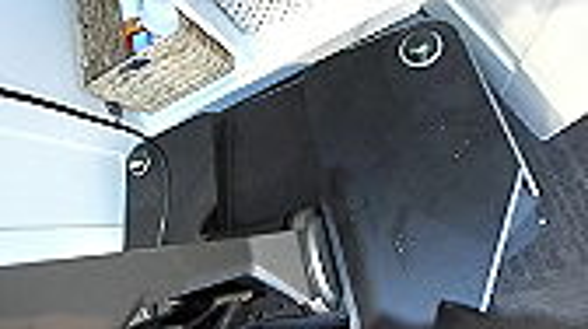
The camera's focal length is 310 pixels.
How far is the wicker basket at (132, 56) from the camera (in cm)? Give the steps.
Actual size ≈ 35.3 cm
Edge pixels: (82, 44), (214, 77)
Apparent size = √((214 − 82)² + (77 − 44)²) = 136 px
Depth = focal length × actual size / apparent size = 310 × 35.3 / 136 = 80.5 cm
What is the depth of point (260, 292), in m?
0.30
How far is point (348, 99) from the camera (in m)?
0.46
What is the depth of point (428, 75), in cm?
41.8
